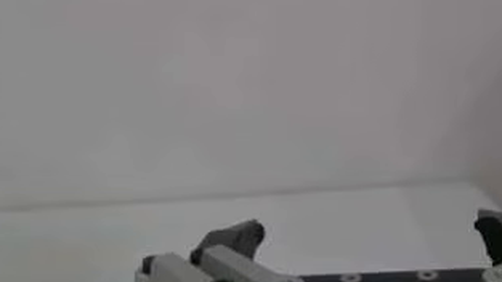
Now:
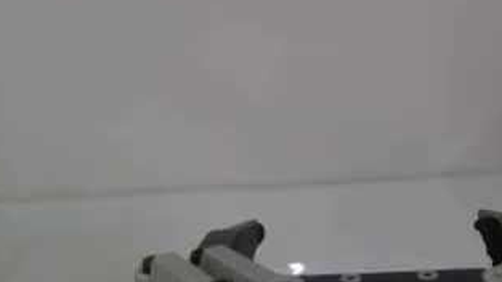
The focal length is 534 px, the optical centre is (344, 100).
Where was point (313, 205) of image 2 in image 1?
[265, 213]
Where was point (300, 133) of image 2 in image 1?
[255, 144]
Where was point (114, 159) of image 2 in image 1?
[71, 169]
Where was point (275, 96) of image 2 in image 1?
[229, 108]
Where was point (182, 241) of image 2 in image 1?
[132, 248]
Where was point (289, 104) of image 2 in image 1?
[244, 115]
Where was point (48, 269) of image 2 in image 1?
out of view
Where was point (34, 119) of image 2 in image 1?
out of view
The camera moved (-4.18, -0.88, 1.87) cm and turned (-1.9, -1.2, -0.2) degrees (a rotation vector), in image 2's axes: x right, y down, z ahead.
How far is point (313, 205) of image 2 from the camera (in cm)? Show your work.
Same point in image 1: (265, 213)
Lens distortion: small
With the camera's turn undone = (265, 213) rotated by (1.9, 1.2, 0.2) degrees = (277, 194)
Parallax in x = 277 − 313 = -36 px
Pixels from centre = 277 − 344 = -67 px
Depth = (focal length × move right − pixels from centre × move ahead) ÷ parallax = (534 × (-4.18) − (-67) × 1.87) ÷ (-36) = (-2232.12 − (-125.29)) ÷ (-36) = -2106.83 ÷ (-36) = 58.5 cm
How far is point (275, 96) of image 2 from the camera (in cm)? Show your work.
Same point in image 1: (229, 108)
Lens distortion: small
With the camera's turn undone = (229, 108) rotated by (1.9, 1.2, 0.2) degrees = (241, 90)
Parallax in x = 241 − 275 = -34 px
Pixels from centre = 241 − 344 = -103 px
Depth = (focal length × move right − pixels from centre × move ahead) ÷ parallax = (534 × (-4.18) − (-103) × 1.87) ÷ (-34) = (-2232.12 − (-192.61)) ÷ (-34) = -2039.51 ÷ (-34) = 60.0 cm
